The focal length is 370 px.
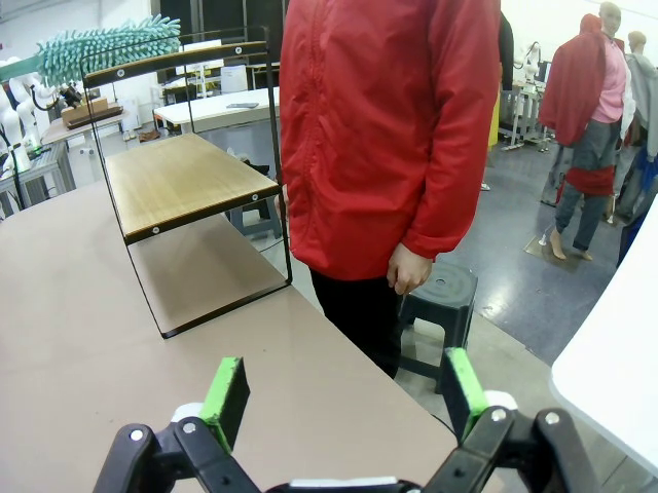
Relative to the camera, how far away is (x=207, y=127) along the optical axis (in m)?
1.672

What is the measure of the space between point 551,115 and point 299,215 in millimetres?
1892

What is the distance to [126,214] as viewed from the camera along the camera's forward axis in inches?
16.29

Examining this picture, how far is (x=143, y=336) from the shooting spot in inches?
18.35

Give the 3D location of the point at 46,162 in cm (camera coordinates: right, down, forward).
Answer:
(-179.7, -60.2, 180.8)

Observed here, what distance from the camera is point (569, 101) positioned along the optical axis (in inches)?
64.94

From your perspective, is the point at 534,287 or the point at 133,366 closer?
the point at 133,366

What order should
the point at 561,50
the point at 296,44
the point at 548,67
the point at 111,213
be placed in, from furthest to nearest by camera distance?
1. the point at 548,67
2. the point at 561,50
3. the point at 111,213
4. the point at 296,44

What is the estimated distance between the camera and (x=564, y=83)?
5.353 feet

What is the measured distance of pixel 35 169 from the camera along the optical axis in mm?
1705

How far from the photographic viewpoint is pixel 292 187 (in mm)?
679

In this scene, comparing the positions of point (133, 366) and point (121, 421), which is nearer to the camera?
point (121, 421)

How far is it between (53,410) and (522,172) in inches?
158.93

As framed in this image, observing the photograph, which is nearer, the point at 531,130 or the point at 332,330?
the point at 332,330

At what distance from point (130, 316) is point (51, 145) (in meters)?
2.684

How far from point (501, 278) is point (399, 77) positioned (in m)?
1.784

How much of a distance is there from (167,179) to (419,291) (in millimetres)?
966

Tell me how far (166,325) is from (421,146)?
1.508 feet

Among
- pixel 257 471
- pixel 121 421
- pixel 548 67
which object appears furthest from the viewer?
pixel 548 67

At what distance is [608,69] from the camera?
143.0 cm

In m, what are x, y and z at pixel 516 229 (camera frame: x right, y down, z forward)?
(1.354, -0.202, 2.447)

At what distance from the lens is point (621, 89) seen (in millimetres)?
1457

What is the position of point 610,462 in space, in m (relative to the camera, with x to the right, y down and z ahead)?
(1.041, 0.763, 0.927)
